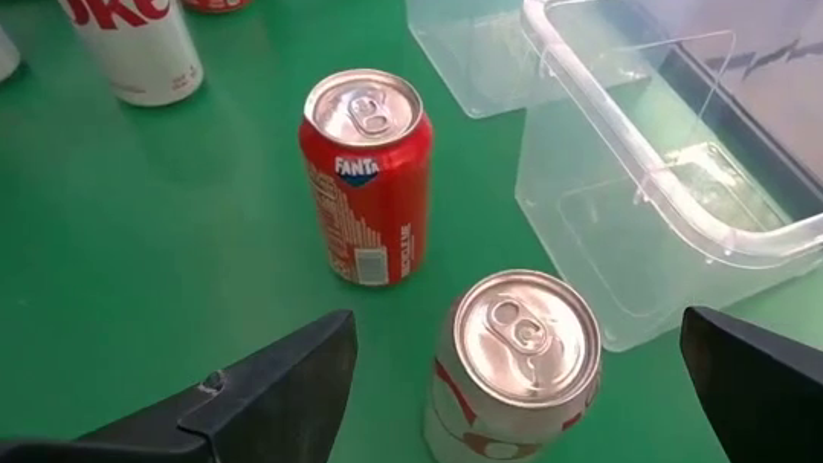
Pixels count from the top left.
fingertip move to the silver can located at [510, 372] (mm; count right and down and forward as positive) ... -2, 44, 53
